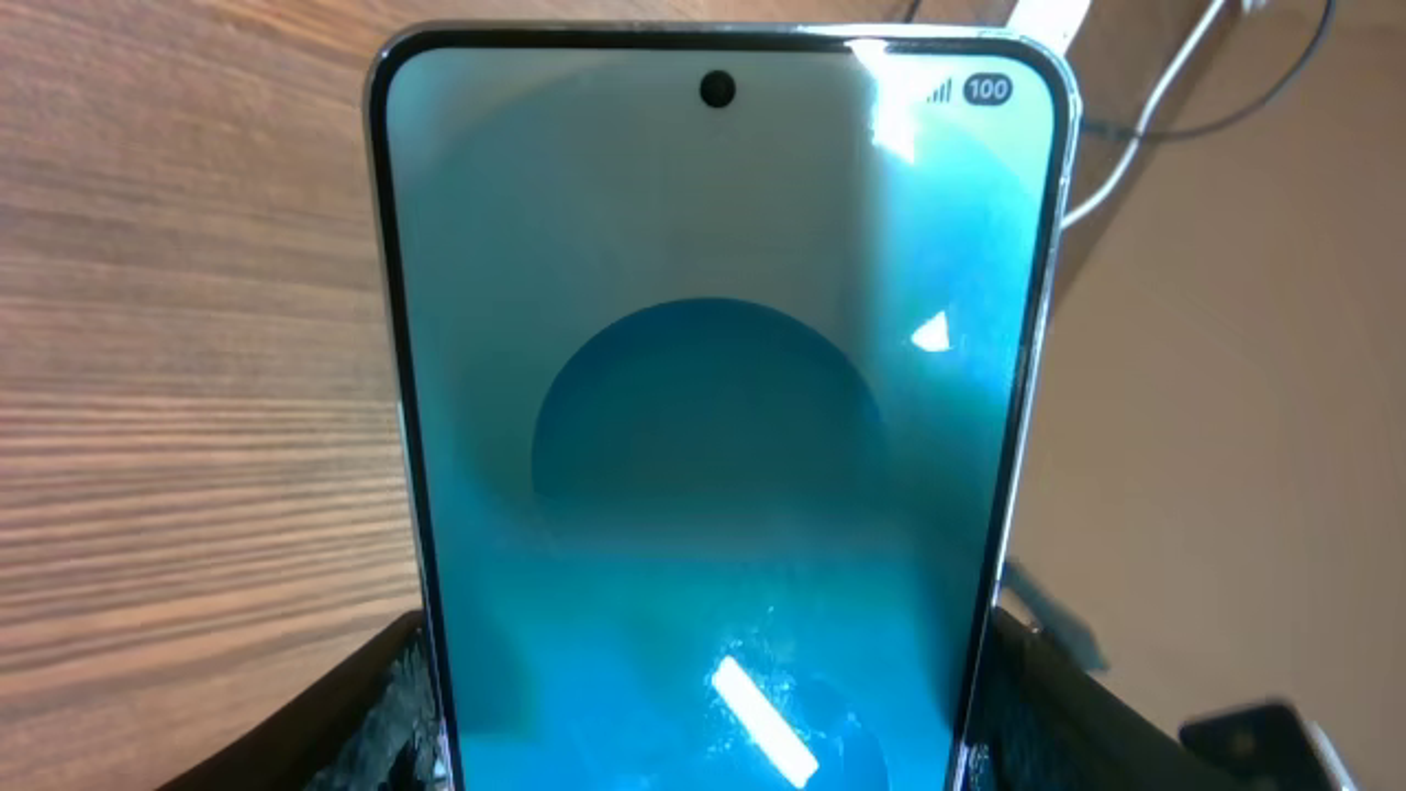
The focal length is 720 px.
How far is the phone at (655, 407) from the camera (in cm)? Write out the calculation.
Actual size ≈ 7.1 cm
Edge pixels: (400, 407), (1027, 407)
Size in the image = 1027 - 400 = 627 px
Depth = focal length * actual size / size in the image = 720 * 7.1 / 627 = 8.2 cm
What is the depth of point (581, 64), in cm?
7.0
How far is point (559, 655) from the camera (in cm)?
8.9
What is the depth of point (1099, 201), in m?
0.734
